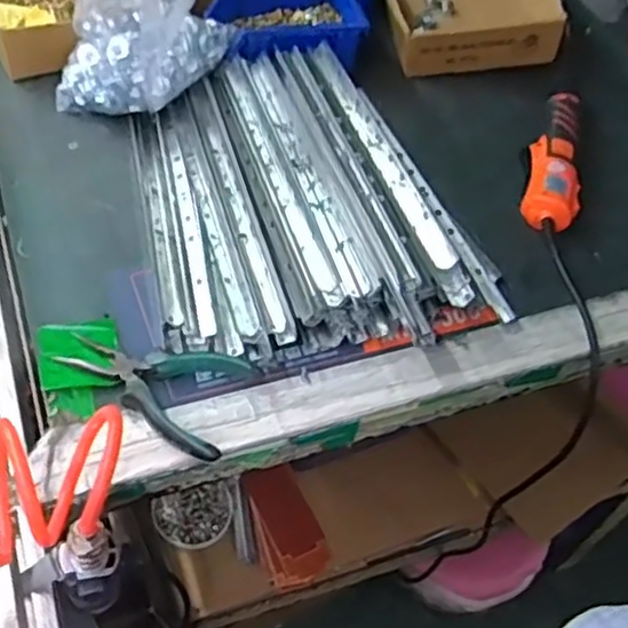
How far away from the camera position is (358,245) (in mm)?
625

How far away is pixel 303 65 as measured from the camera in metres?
0.762

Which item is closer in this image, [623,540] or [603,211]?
[603,211]

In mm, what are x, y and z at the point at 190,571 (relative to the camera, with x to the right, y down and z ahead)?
(-146, 305, 871)

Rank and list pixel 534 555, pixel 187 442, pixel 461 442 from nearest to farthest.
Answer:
pixel 187 442 < pixel 461 442 < pixel 534 555

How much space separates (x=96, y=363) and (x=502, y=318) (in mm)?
341

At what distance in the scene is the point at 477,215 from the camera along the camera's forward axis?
30.34 inches

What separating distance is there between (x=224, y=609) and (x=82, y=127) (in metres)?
0.551

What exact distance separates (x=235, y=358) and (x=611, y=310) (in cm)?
34.5

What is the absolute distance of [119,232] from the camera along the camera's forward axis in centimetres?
67.5

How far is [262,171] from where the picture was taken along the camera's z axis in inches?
27.24

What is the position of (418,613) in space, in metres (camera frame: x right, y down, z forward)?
(0.180, 0.519, 1.286)

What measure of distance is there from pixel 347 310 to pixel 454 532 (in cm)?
46.5

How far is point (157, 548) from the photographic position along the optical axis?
2.880 ft

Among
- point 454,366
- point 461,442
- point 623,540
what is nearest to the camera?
point 454,366

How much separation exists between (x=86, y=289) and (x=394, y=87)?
437 millimetres

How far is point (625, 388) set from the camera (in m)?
1.531

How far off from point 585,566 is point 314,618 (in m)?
0.524

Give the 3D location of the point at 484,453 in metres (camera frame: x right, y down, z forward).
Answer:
(0.226, 0.186, 1.002)

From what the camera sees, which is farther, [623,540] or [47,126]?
[623,540]

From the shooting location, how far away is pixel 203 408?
1.857ft

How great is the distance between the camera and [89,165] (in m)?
0.727

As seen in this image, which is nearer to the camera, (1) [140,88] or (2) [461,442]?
(1) [140,88]
